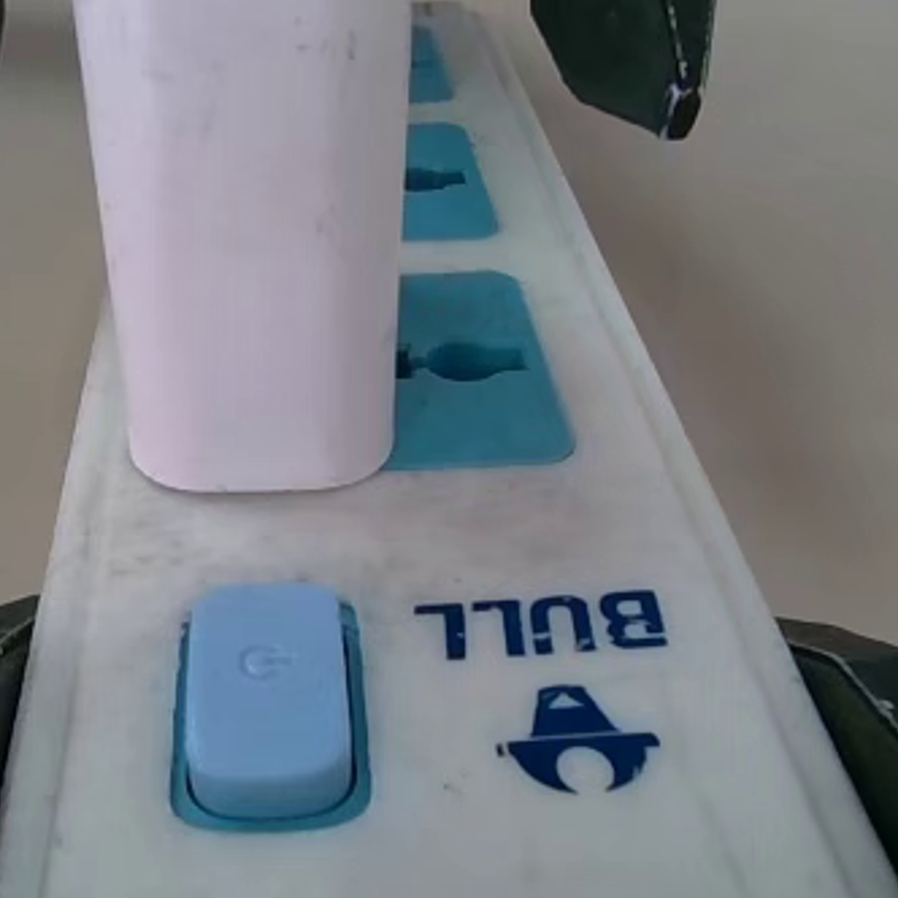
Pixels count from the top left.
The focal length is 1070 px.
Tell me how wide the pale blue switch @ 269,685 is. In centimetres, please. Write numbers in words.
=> one centimetre
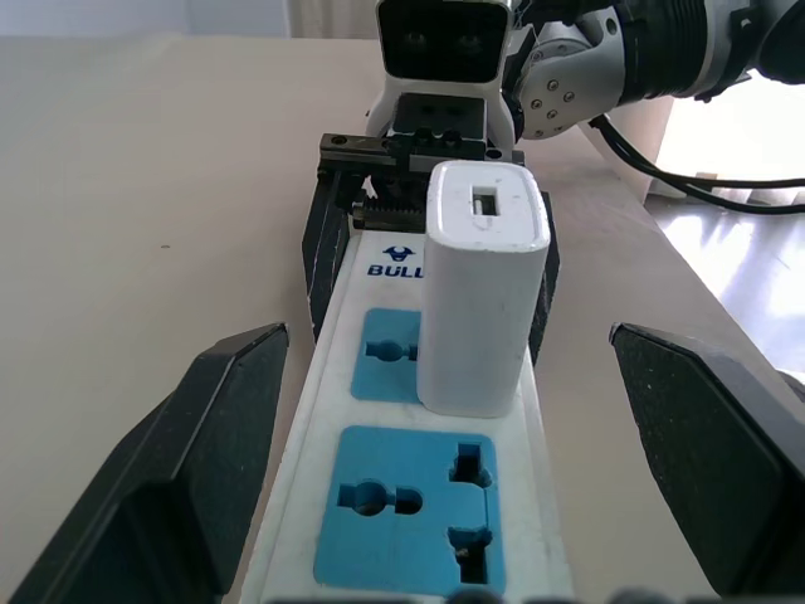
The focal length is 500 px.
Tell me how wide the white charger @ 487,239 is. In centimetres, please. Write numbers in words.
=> two centimetres
